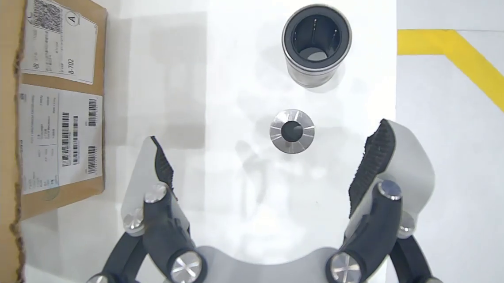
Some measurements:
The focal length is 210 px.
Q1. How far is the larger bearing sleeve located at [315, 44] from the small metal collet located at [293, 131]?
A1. Looks like 9.8 cm.

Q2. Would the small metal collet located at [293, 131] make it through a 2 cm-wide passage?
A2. Nope.

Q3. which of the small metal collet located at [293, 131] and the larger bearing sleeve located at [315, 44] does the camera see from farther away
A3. the larger bearing sleeve

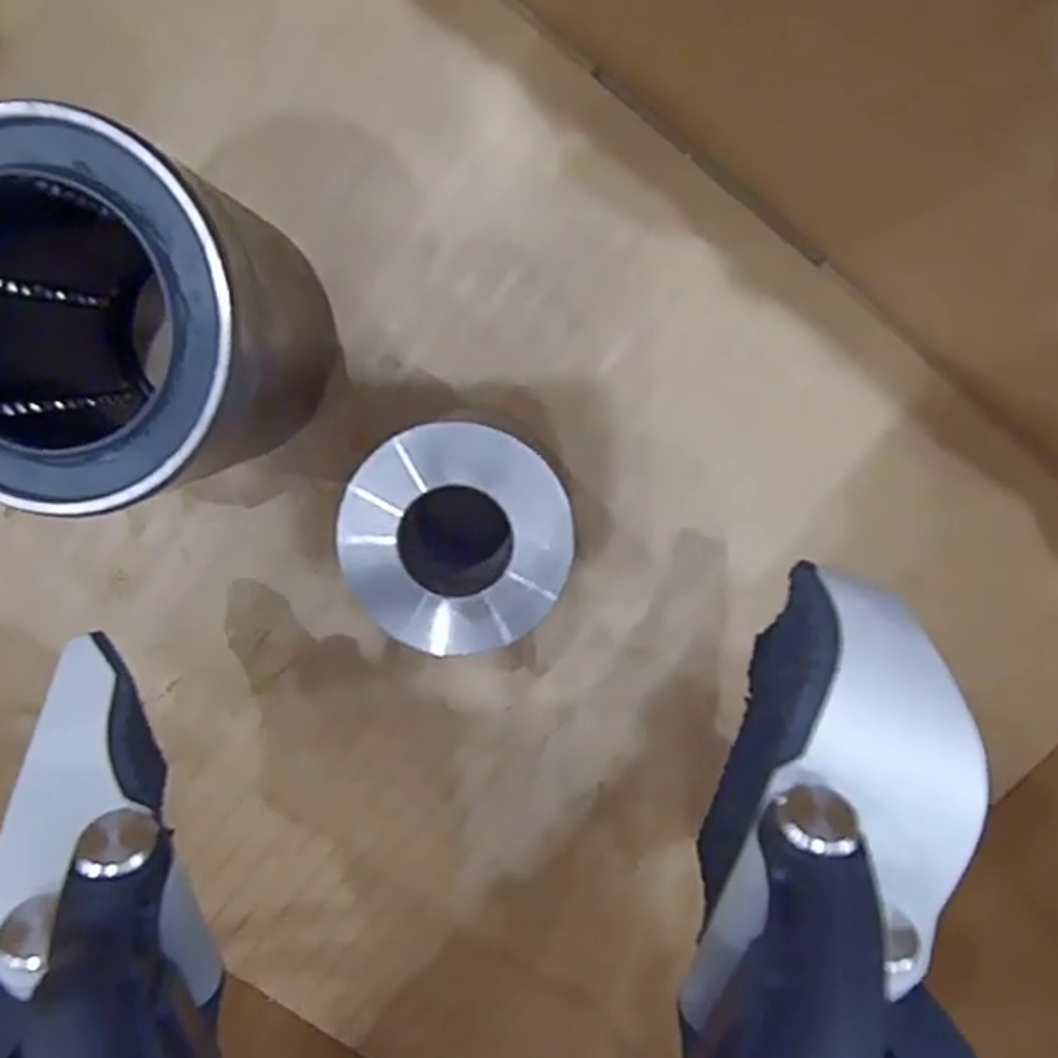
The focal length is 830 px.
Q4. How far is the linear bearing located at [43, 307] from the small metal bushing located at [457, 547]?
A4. Looks like 7.7 cm.

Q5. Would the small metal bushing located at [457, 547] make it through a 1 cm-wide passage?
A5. Nope.

